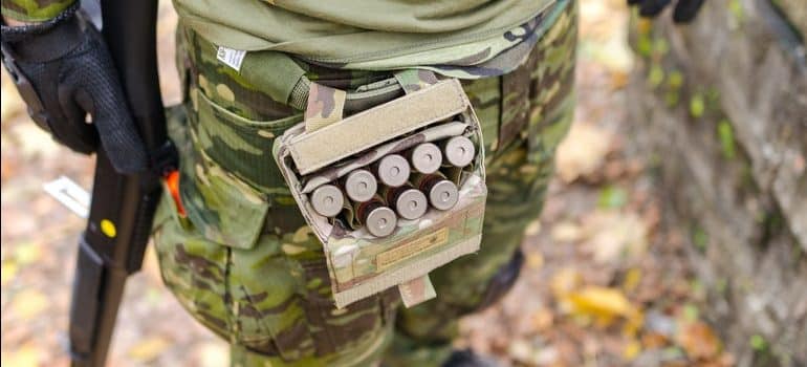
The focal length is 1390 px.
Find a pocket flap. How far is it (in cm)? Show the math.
Pixel: (217, 196)
Endpoints: (170, 127), (253, 245)
Span in pixels = sqrt((253 - 170)^2 + (245 - 127)^2) = 144 px
Physical span ≈ 11.7 cm
Distance from the camera = focal length * physical span / span in pixels = 1390 * 11.7 / 144 = 112.9 cm
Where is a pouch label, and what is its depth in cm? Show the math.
Pixel: (412, 247)
Endpoints: (376, 263), (448, 233)
Span in pixels = sqrt((448 - 376)^2 + (263 - 233)^2) = 78 px
Physical span ≈ 5.8 cm
Distance from the camera = focal length * physical span / span in pixels = 1390 * 5.8 / 78 = 103.4 cm
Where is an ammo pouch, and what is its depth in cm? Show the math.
Pixel: (361, 150)
Endpoints: (396, 74), (407, 305)
Span in pixels = sqrt((407 - 396)^2 + (305 - 74)^2) = 231 px
Physical span ≈ 16.8 cm
Distance from the camera = focal length * physical span / span in pixels = 1390 * 16.8 / 231 = 101.1 cm
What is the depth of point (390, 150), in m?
1.000
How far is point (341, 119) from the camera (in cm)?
100.2
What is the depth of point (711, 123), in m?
1.646
